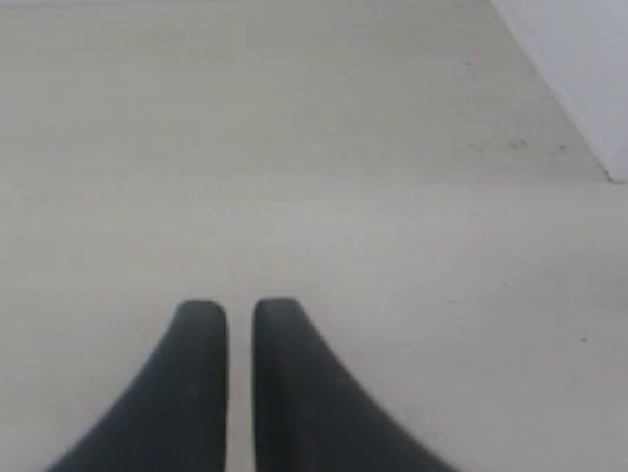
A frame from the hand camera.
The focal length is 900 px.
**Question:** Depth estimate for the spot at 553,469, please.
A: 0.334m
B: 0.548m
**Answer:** A

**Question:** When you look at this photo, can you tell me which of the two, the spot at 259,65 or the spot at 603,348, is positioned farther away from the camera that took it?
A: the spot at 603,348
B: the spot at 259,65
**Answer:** B

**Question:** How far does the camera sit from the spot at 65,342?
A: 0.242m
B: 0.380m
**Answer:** B

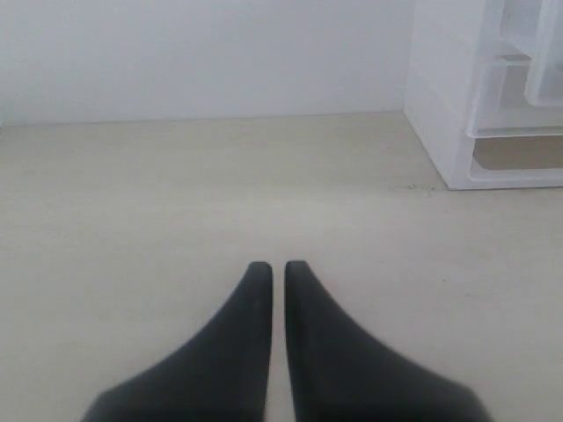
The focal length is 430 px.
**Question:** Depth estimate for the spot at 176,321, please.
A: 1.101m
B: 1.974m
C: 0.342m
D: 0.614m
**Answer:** C

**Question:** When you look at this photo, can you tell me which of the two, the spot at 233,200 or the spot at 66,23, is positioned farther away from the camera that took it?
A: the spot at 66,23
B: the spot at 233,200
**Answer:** A

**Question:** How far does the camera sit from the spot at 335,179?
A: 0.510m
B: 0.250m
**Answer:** A

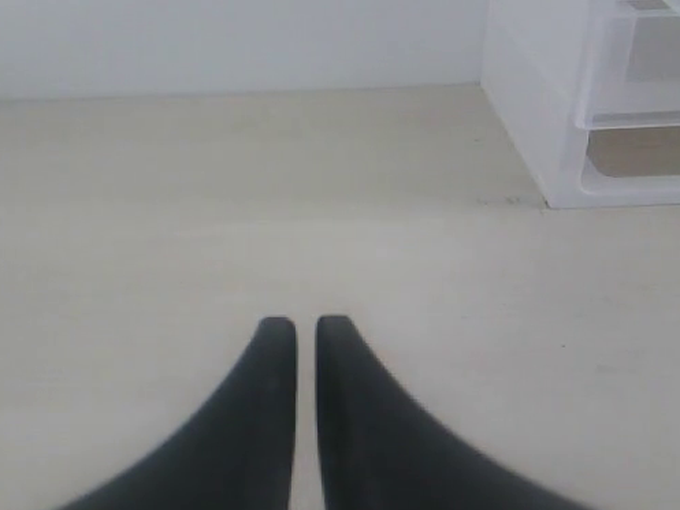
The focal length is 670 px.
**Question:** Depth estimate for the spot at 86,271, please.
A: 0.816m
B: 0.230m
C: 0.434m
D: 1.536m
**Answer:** C

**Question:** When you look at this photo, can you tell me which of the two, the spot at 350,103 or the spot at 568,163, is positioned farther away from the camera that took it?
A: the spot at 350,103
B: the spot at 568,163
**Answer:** A

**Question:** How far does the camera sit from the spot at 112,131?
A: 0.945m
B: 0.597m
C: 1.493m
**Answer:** B

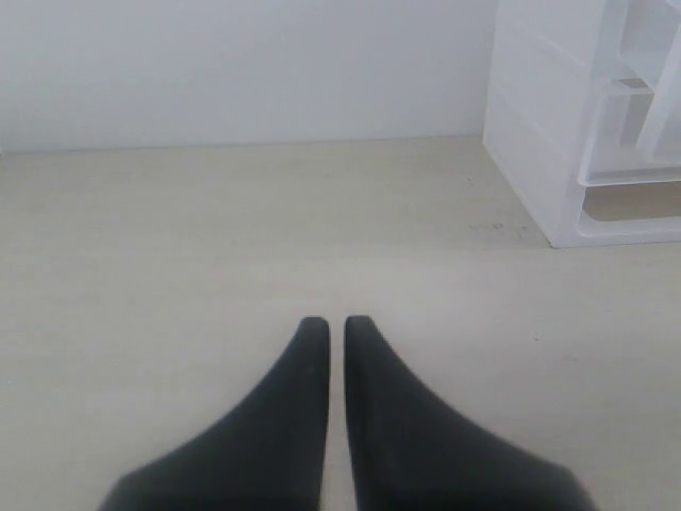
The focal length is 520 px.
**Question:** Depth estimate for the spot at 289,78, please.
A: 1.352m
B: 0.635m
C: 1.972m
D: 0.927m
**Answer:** B

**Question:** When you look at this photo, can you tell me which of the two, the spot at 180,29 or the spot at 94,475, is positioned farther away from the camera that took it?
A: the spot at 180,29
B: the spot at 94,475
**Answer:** A

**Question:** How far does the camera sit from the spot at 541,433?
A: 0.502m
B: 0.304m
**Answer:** B

